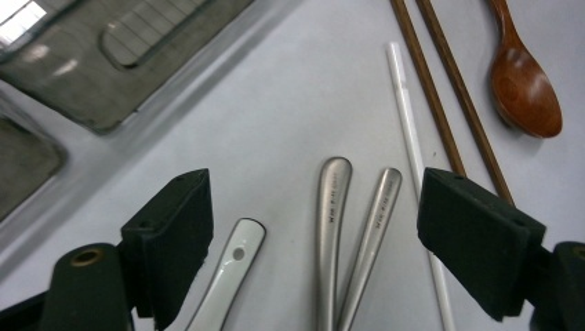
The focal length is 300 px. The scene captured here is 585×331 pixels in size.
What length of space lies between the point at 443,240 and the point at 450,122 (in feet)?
0.44

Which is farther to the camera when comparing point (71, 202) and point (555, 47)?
point (555, 47)

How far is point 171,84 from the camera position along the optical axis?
181mm

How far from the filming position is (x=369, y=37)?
0.20 metres

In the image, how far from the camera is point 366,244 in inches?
6.74

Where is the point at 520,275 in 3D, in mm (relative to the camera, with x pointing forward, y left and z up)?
(66, -51, -24)

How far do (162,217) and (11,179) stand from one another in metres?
0.12

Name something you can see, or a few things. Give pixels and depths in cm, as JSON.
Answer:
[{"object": "white spoon", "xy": [228, 276], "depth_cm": 15.6}]

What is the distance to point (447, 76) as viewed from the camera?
20.4 centimetres

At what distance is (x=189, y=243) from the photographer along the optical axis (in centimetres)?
8.0

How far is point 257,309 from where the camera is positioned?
0.16 metres

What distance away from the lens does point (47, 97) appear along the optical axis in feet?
0.40

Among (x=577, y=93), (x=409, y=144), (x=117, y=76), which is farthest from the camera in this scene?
(x=577, y=93)

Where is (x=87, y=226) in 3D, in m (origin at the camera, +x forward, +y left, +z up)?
(0.159, 0.110, -0.033)

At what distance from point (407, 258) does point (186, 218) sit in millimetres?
140

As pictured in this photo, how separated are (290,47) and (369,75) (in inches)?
2.16

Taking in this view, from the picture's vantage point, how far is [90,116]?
0.15m

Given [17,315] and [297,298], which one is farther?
[297,298]
